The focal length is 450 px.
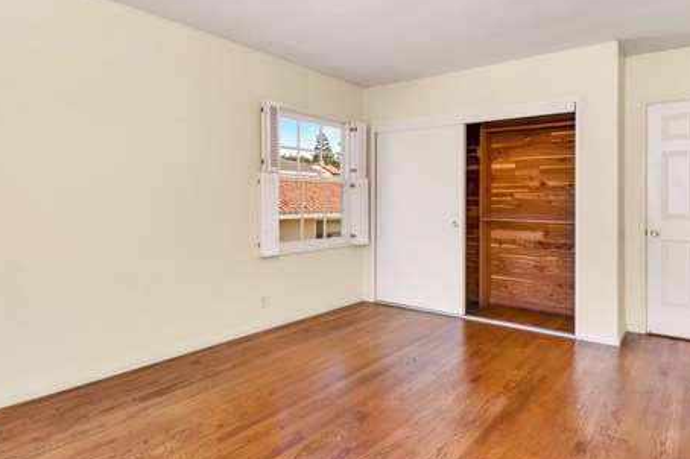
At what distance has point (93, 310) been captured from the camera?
3.03m

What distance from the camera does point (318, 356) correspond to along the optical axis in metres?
3.48

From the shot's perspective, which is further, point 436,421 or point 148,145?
point 148,145

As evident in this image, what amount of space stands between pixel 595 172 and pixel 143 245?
354 cm

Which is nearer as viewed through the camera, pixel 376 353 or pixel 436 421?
pixel 436 421

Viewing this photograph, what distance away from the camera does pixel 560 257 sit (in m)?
4.69

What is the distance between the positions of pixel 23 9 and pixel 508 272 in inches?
189

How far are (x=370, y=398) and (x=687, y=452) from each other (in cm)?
159

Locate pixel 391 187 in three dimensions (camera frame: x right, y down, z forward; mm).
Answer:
(529, -478, 4979)

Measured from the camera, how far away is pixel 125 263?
3161mm

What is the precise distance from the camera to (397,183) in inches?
194

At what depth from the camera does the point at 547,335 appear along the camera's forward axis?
3902 millimetres

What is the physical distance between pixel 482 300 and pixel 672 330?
184cm

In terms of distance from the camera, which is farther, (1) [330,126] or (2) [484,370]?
(1) [330,126]

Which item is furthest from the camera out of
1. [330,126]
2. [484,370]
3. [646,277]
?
[330,126]

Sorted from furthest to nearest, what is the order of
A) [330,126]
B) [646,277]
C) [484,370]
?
[330,126] > [646,277] > [484,370]

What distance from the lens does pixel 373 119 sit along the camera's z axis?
5.04m

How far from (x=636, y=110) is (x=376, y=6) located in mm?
2553

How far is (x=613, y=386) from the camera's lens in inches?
111

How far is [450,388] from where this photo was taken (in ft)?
9.41

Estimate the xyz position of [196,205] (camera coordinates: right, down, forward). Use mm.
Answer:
(-1134, -193, 3532)

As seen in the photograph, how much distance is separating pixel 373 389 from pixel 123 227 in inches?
77.4

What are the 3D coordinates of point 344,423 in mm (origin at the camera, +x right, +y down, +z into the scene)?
(4, 1018, 2476)
